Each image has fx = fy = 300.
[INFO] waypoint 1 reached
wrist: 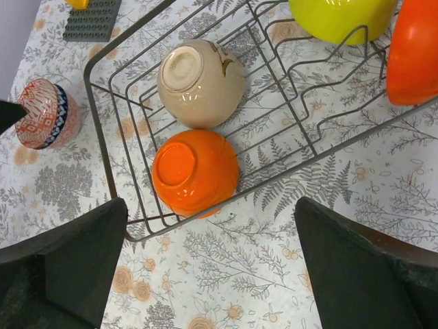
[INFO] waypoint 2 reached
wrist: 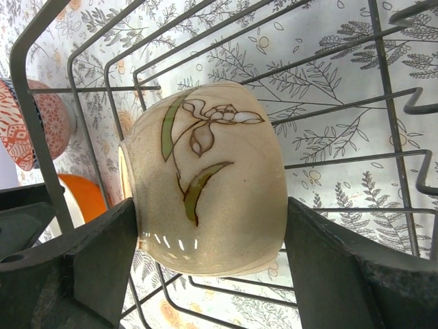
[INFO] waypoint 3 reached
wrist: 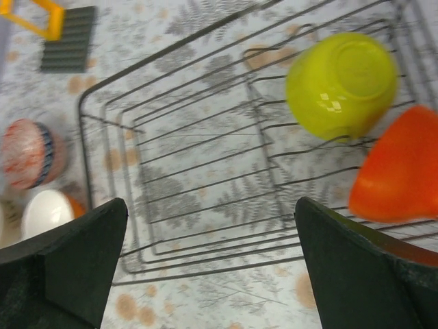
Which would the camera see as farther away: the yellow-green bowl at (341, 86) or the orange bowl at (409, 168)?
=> the yellow-green bowl
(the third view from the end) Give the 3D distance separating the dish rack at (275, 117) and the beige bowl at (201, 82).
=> 10.9 cm
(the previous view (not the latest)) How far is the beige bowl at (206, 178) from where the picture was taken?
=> 12.5 cm
